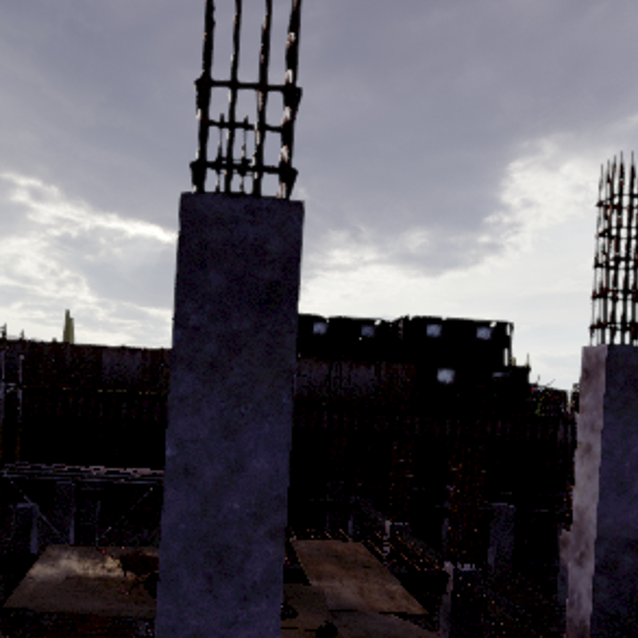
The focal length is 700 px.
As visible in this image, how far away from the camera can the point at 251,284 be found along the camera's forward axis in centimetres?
341

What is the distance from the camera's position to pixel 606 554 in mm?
8693

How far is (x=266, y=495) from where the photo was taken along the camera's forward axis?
329 cm

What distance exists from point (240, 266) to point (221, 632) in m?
1.77

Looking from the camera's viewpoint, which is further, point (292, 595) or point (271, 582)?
point (292, 595)

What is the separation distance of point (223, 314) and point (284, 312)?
0.97 ft

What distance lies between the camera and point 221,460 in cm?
328

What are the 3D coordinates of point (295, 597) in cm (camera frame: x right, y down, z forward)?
(-39, 446, 1071)

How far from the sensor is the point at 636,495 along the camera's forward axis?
8834mm

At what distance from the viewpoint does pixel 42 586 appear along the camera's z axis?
1041 centimetres

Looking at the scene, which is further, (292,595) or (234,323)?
(292,595)

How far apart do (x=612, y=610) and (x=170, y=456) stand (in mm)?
7530

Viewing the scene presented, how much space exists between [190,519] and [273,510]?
40 centimetres

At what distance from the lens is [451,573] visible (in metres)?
13.5

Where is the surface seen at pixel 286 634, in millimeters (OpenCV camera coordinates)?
(-449, 4307, 9068)

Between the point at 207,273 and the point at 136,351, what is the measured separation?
107 feet

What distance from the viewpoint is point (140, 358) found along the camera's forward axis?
34.6m

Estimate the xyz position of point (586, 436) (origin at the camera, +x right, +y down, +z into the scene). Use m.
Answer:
(3.43, 1.54, 9.20)

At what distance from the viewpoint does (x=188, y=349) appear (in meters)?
3.32

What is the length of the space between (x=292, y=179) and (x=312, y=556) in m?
11.9
